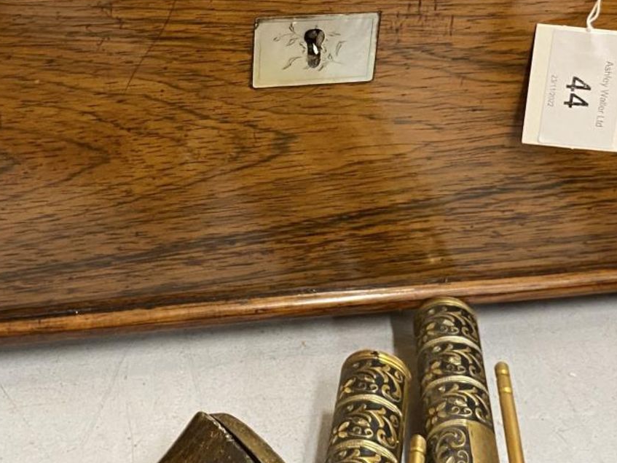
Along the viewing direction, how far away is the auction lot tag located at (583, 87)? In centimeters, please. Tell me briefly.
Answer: The z-distance from the camera to the auction lot tag located at (583, 87) is 36 cm.
